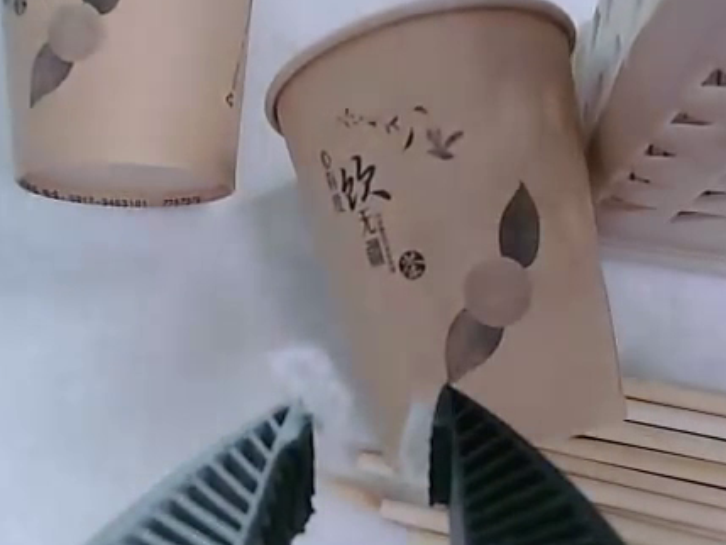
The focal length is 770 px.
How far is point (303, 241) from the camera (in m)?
0.220
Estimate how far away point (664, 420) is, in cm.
19.5
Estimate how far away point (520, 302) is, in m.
0.143
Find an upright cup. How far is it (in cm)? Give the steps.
Location: (122, 19)
Endpoints: (5, 36), (247, 36)
Span in the image = 247 − 5 = 242 px
Physical span ≈ 5.3 cm
Depth = focal length × physical span / span in the image = 770 × 5.3 / 242 = 16.9 cm
